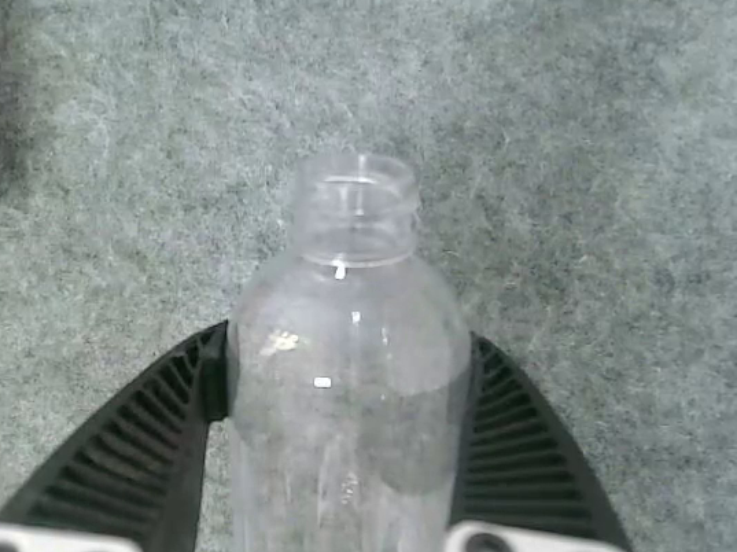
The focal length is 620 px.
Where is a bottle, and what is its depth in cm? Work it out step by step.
Location: (350, 345)
Edges: (228, 364), (468, 364)
Apparent span = 468 - 228 = 240 px
True span ≈ 4.6 cm
Distance = focal length · true span / apparent span = 620 · 4.6 / 240 = 11.9 cm
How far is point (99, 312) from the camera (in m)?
0.206
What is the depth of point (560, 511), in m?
0.085
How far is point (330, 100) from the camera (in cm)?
21.3
